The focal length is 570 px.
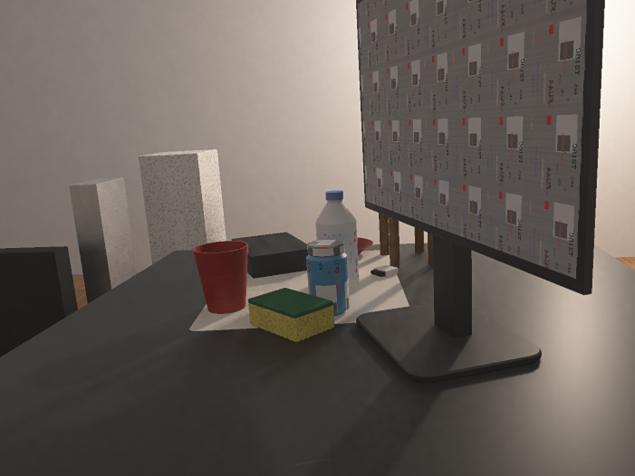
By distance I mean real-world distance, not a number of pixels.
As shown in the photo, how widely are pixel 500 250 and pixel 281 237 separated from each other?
709 millimetres

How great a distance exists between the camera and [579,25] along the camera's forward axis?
418 millimetres

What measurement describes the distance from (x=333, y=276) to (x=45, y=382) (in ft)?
1.279

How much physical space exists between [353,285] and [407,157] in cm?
29.0

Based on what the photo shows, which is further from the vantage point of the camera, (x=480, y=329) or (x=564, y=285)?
(x=480, y=329)

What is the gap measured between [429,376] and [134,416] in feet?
1.020

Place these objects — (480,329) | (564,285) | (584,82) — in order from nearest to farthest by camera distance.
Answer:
(584,82) < (564,285) < (480,329)

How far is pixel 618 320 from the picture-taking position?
74.6 centimetres

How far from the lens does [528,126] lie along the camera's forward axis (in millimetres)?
491

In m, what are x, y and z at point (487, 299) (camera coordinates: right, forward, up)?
(0.264, 0.867, -0.095)

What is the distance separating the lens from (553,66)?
1.477 feet

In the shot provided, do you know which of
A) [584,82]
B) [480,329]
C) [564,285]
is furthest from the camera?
[480,329]

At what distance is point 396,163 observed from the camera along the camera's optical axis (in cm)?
79.3

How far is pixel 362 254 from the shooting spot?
1.197 m

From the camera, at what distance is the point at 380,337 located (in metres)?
0.716

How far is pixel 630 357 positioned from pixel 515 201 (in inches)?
10.66

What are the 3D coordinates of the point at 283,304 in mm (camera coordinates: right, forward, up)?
(-47, 779, -92)

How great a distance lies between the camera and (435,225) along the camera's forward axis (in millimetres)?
693

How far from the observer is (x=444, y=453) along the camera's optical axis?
481mm

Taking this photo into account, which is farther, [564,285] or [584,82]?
[564,285]

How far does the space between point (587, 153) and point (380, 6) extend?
0.462m

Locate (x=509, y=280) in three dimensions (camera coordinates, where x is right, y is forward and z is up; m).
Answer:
(0.327, 0.951, -0.073)

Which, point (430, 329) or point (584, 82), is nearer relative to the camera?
point (584, 82)
